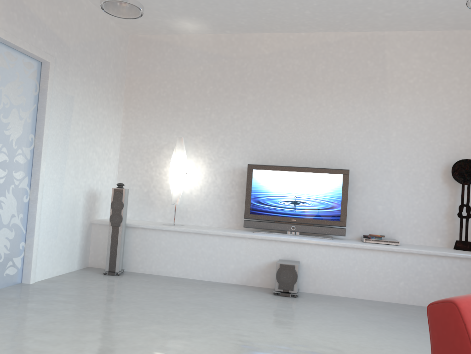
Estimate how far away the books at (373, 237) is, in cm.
524.4
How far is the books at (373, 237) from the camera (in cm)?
524.1
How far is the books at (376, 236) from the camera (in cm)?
522.9
